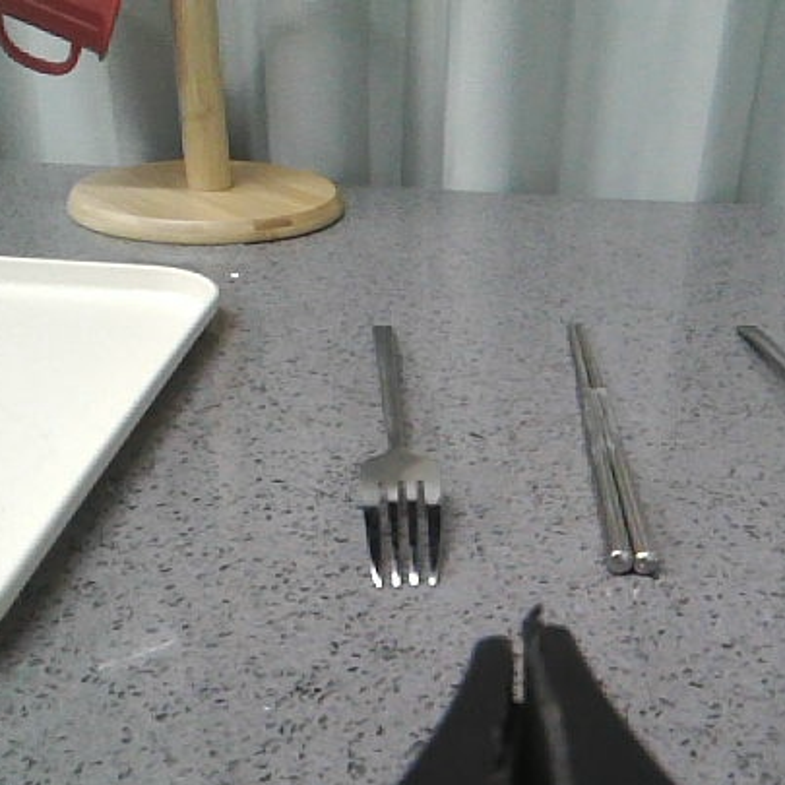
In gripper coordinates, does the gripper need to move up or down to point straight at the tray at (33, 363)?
Down.
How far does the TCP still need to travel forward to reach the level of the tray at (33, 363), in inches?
10 inches.
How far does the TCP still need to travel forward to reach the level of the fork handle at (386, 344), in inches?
11 inches.
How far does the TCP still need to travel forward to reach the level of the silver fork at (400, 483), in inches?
7 inches.
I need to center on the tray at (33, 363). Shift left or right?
Left.
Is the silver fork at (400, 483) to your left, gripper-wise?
Yes.
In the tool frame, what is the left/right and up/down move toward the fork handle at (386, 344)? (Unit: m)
Left by 0.05 meters, down by 0.03 meters.
